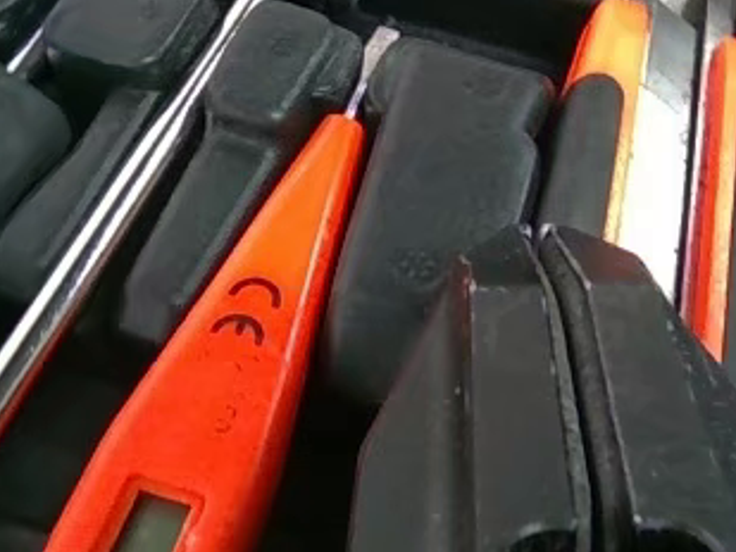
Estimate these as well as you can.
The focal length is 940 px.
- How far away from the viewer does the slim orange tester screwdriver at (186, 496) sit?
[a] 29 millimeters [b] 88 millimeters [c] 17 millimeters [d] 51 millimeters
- [b]
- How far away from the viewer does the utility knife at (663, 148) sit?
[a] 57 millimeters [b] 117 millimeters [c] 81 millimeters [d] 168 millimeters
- [b]
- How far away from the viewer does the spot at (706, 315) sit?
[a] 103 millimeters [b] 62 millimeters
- [a]
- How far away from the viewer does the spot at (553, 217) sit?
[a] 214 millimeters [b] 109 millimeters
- [b]
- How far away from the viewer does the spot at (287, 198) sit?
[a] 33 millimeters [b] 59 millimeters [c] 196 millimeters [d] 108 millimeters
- [d]
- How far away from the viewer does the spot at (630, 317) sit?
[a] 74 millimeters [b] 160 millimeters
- [a]
